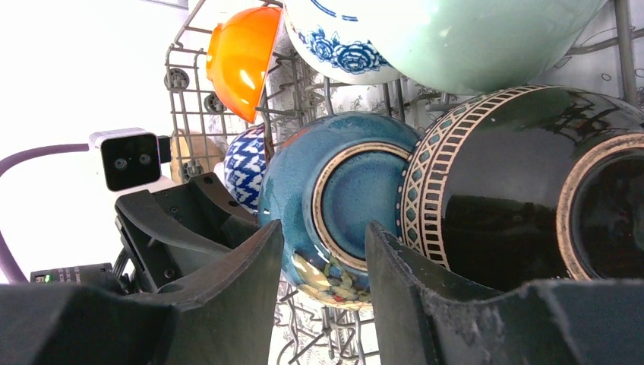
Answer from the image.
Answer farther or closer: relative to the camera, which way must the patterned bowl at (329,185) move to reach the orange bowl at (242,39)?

farther

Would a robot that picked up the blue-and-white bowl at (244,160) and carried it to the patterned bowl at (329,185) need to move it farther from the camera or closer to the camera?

closer

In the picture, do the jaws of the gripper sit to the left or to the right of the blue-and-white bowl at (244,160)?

right

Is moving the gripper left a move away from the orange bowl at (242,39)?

Nope

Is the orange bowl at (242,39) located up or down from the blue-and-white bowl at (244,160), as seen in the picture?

up

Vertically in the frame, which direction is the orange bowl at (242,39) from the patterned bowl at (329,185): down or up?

up

